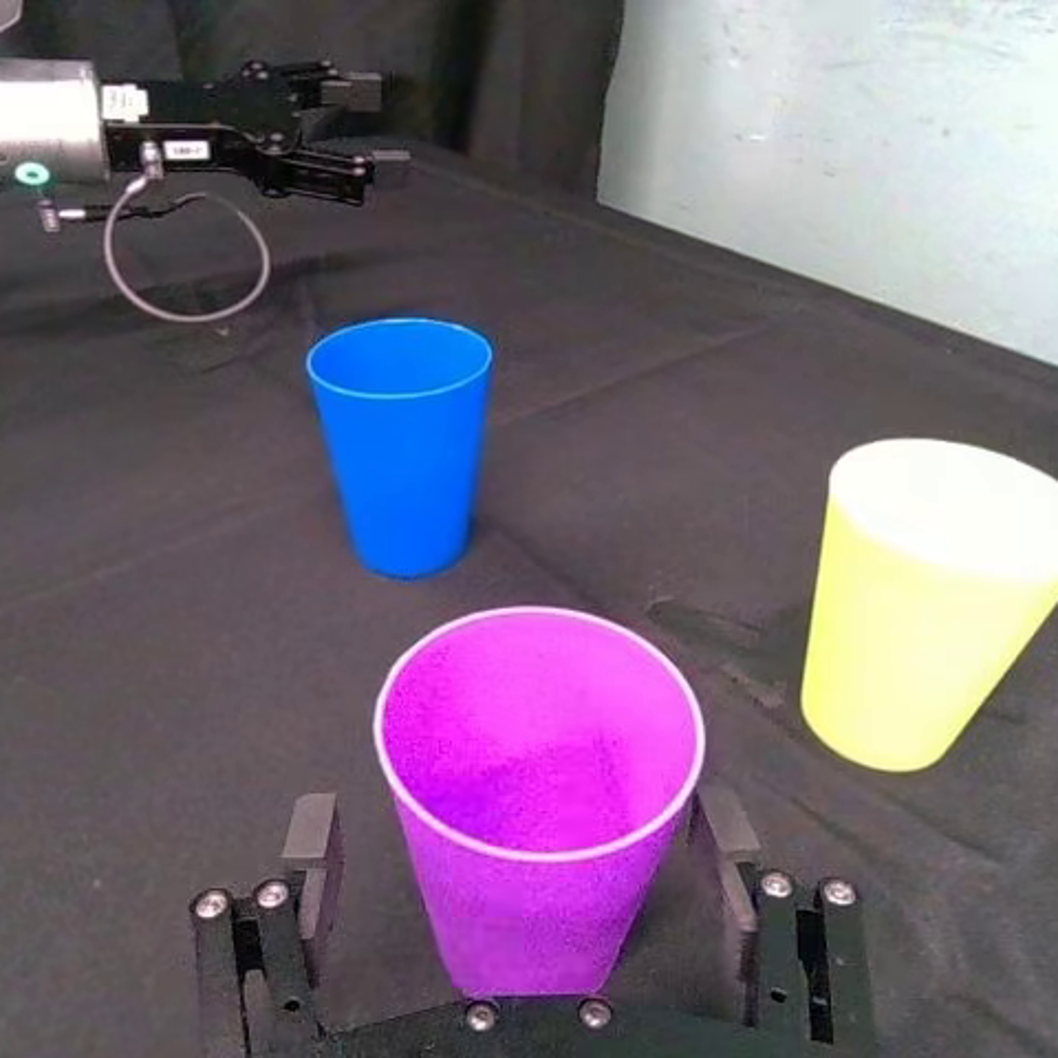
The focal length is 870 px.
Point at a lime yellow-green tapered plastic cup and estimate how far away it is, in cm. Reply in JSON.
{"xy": [929, 605], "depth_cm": 21.0}
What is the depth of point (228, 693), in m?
0.285
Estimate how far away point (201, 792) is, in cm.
25.3
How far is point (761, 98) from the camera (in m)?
0.854
